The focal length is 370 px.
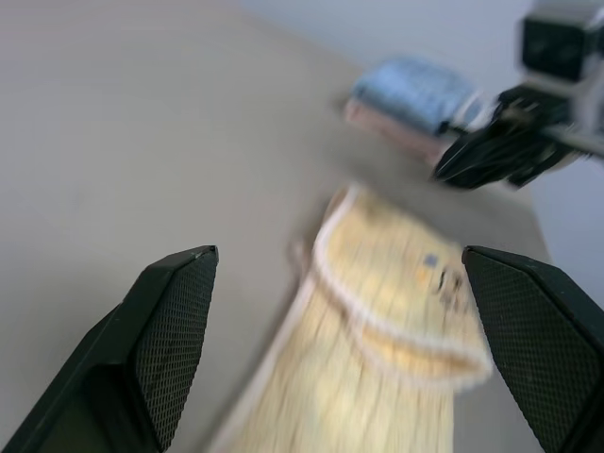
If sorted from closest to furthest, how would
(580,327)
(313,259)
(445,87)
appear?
1. (580,327)
2. (313,259)
3. (445,87)

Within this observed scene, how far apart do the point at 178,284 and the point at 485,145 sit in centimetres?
23.0

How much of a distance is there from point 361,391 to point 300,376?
0.119ft

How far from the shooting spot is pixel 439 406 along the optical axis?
221 millimetres

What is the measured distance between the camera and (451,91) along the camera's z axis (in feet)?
1.46

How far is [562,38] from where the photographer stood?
20.8 cm

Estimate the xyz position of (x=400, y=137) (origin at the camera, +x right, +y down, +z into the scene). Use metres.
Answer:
(0.122, -0.116, 0.469)

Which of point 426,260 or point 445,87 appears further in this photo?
point 445,87

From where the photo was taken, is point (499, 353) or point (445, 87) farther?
point (445, 87)

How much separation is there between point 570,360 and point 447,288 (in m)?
0.25

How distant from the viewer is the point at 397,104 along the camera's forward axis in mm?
439

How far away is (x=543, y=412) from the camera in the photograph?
69mm

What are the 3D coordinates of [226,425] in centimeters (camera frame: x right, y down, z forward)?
(-3.8, 9.6, 17.9)

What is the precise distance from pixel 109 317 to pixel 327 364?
16.5 cm

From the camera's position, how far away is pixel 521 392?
0.249ft

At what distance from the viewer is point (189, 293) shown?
0.267ft

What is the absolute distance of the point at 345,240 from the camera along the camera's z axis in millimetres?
290

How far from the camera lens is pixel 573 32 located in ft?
0.66

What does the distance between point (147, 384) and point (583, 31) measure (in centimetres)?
26.1

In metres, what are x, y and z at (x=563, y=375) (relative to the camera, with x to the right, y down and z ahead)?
(0.045, 0.026, 0.064)

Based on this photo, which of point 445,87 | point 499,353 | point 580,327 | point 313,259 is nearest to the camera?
point 580,327

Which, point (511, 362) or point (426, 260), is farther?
point (426, 260)
